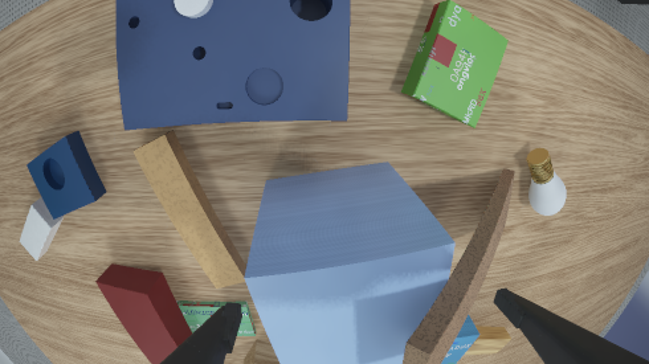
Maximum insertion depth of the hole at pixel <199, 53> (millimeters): 13 millimeters
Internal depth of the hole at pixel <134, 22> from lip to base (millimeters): 11 millimeters
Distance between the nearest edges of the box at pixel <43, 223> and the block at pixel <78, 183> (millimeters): 7 millimeters
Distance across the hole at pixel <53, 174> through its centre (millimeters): 34 millimeters
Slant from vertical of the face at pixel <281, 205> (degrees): 0 degrees
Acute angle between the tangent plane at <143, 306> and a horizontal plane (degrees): 8 degrees
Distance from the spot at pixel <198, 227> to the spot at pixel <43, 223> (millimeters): 196 millimeters
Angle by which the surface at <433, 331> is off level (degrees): 89 degrees
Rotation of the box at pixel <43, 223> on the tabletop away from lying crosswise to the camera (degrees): 37 degrees
